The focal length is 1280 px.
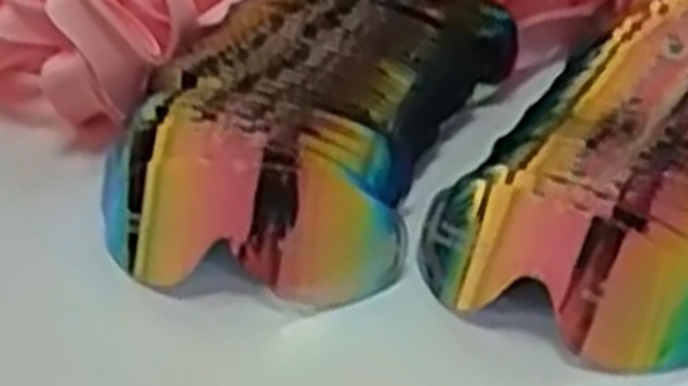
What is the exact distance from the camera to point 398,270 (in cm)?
52.1

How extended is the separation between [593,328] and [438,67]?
0.563ft

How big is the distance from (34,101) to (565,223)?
0.277 m

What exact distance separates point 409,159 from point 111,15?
15.1cm

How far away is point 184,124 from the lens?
1.800 feet

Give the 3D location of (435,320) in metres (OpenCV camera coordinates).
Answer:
(0.036, 0.051, 0.506)

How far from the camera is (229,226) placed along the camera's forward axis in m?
0.518

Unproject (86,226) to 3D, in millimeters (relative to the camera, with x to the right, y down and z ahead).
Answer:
(-118, 16, 595)

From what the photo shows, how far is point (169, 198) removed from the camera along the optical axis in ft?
1.703

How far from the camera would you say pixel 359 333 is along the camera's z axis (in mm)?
509

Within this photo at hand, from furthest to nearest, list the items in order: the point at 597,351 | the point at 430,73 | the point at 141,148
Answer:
1. the point at 430,73
2. the point at 141,148
3. the point at 597,351

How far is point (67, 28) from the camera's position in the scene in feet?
1.925

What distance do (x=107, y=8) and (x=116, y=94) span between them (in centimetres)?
4.0

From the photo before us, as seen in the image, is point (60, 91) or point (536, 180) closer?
point (536, 180)

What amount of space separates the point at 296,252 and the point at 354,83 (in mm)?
89

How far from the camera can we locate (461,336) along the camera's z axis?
0.498 meters

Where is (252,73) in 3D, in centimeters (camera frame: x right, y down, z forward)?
(-3.9, -5.0, 55.1)

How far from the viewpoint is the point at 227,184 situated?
1.650ft

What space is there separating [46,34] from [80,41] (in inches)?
0.70

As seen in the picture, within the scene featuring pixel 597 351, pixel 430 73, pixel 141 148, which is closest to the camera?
pixel 597 351

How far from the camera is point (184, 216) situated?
518 millimetres

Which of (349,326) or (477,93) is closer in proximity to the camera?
(349,326)
